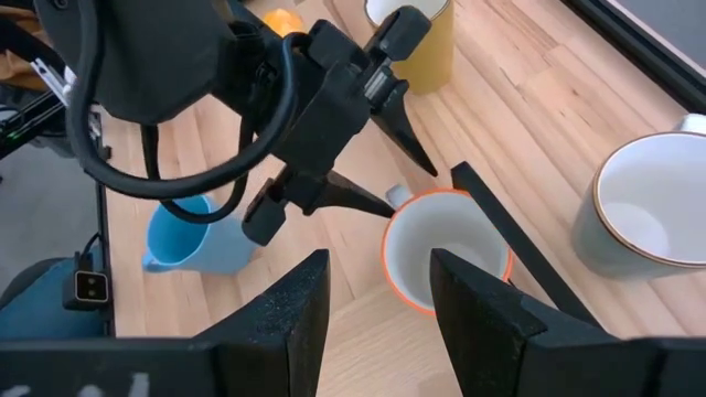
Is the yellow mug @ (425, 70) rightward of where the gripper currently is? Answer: yes
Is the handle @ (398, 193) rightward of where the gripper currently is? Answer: yes
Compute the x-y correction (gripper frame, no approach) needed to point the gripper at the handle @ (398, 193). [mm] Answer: right: 29 millimetres; down: 42 millimetres
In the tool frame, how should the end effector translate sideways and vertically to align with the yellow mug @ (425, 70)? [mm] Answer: right: 76 millimetres; up: 54 millimetres
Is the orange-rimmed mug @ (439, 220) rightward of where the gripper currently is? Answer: yes
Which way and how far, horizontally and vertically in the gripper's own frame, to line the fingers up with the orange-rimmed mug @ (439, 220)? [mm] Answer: right: 49 millimetres; down: 40 millimetres
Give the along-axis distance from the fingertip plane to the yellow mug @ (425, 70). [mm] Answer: approximately 349 millimetres
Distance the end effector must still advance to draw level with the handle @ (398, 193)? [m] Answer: approximately 0.186 metres
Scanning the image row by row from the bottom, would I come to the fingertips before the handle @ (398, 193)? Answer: yes
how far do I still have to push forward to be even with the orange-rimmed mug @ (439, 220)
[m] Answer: approximately 0.127 metres
